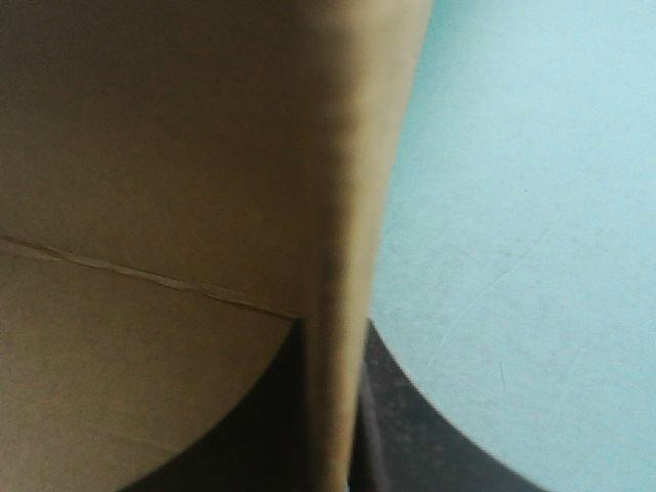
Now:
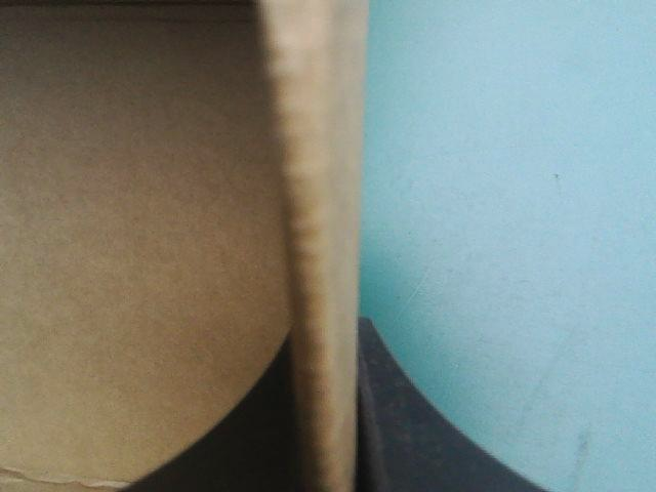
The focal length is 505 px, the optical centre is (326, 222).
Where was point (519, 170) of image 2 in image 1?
[650, 161]
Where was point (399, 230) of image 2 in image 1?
[510, 182]
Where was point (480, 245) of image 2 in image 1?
[606, 221]
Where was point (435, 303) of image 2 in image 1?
[549, 270]
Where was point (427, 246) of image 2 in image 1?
[543, 207]
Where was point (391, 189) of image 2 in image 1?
[504, 140]
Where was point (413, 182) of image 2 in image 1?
[530, 141]
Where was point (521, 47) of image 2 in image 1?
[649, 57]
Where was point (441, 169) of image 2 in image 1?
[563, 137]
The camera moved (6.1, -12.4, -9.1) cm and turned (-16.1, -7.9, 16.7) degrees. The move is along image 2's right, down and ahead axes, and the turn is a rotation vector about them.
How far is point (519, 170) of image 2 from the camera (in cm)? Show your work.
In image 1: (650, 161)
Lens distortion: small
Without the rotation = (650, 161) rotated by (16.1, 7.9, -16.7) degrees = (741, -135)
Parallax in y = -135 - 170 = -305 px
Pixels from centre = -135 - 222 = -357 px
Depth = (focal length * move down - pixels from centre * move ahead) / parallax = (505 * (-12.4) - (-357) * (-9.1)) / (-305) = (-6262 - 3248.7) / (-305) = -9510.7 / (-305) = 31.2 cm
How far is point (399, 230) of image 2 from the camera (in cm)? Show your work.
In image 1: (510, 182)
Lens distortion: small
Without the rotation = (510, 182) rotated by (16.1, 7.9, -16.7) degrees = (567, -46)
Parallax in y = -46 - 230 = -276 px
Pixels from centre = -46 - 222 = -268 px
Depth = (focal length * move down - pixels from centre * move ahead) / parallax = (505 * (-12.4) - (-268) * (-9.1)) / (-276) = (-6262 - 2438.8) / (-276) = -8700.8 / (-276) = 31.5 cm
